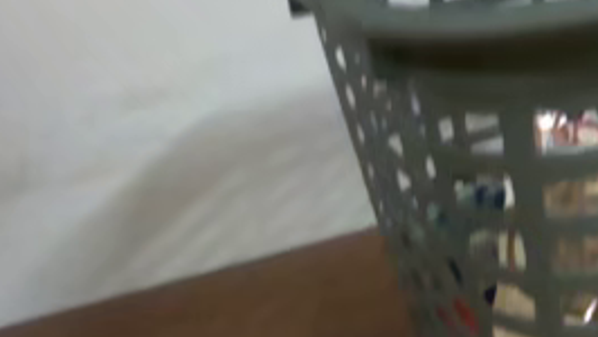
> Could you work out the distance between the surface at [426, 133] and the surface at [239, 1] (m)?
About 0.388m, straight-line.
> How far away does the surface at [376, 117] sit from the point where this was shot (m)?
0.322m.
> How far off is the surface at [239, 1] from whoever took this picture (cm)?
Around 60.1cm.
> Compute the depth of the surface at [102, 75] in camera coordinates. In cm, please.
The surface at [102, 75] sits about 60.8cm away.
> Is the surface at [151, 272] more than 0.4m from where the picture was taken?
yes
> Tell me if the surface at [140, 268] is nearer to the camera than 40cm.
no
